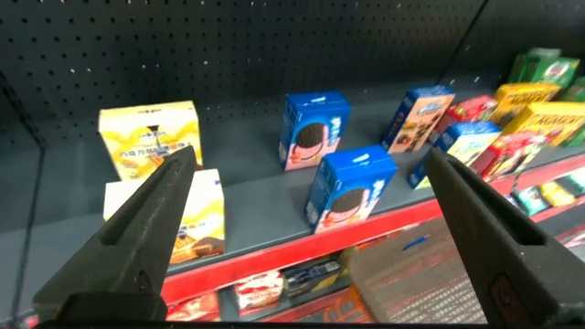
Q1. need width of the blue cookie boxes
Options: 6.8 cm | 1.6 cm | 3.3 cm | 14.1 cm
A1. 14.1 cm

